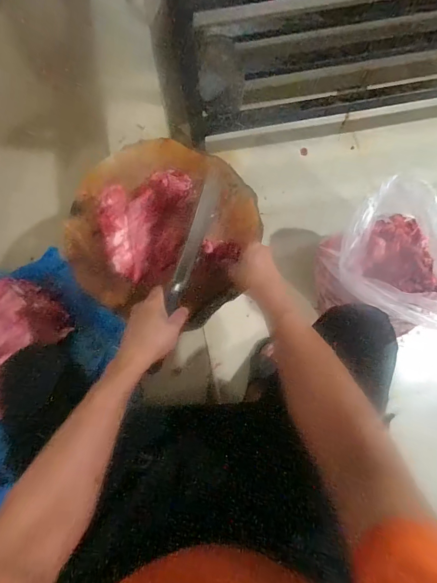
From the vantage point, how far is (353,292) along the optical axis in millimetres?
744

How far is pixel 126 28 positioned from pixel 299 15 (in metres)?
0.53

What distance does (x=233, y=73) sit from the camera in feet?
2.97

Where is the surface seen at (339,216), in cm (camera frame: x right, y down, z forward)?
(34.4, -21.4, 94.3)

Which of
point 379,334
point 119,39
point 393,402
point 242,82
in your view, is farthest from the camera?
point 393,402

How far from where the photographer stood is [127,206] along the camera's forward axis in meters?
0.61

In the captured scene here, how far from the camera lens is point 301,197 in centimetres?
100.1

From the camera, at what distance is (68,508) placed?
0.37 metres

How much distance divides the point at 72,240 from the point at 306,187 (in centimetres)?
68.3

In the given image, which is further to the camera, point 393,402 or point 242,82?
point 393,402

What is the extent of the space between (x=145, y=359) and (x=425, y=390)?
1.02m

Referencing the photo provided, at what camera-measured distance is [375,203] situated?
2.364 feet

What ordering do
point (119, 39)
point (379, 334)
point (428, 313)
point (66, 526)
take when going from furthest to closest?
point (119, 39), point (428, 313), point (379, 334), point (66, 526)

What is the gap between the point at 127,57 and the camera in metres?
1.06

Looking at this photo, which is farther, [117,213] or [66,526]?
[117,213]

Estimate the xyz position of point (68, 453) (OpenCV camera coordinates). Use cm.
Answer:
(-17.6, 18.9, 38.8)

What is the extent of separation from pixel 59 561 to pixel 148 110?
87.3 cm

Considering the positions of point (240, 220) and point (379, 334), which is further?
point (240, 220)

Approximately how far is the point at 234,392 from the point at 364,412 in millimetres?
497

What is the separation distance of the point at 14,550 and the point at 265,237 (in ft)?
2.97

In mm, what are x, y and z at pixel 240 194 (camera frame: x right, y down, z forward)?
(43, -194, 663)

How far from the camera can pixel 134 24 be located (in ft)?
3.28

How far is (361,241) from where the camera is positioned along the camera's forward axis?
726 mm
